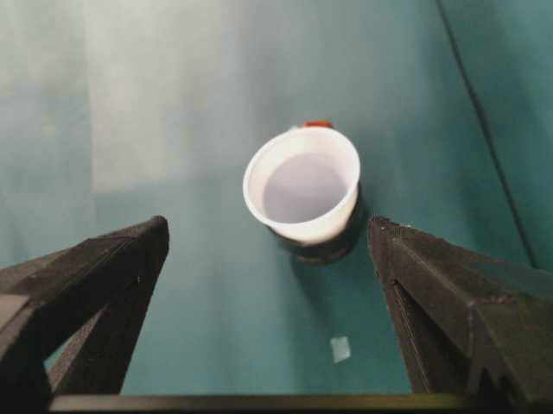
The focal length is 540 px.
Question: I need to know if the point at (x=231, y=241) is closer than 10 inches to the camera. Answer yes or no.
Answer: no

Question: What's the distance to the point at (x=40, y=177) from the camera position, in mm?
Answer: 509

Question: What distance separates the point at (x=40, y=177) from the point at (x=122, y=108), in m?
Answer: 0.102

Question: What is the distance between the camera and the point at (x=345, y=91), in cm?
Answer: 48.0

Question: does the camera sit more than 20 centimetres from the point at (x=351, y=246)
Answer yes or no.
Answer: yes

